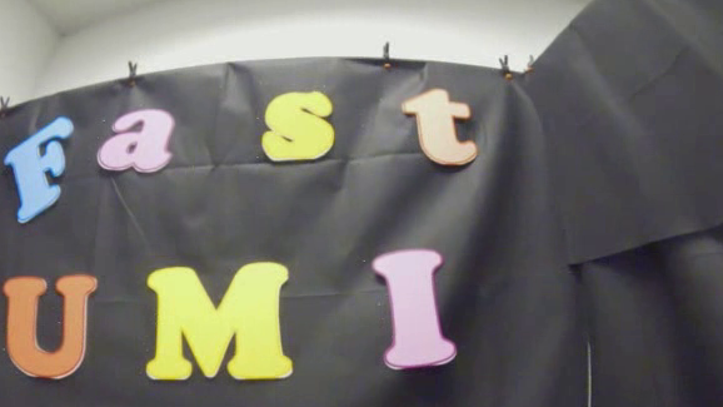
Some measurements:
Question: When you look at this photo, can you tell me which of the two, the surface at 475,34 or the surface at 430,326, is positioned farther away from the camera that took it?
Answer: the surface at 475,34

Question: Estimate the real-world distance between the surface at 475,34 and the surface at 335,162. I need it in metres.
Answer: 0.954 m

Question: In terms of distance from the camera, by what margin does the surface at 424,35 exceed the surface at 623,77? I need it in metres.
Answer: 0.651 m

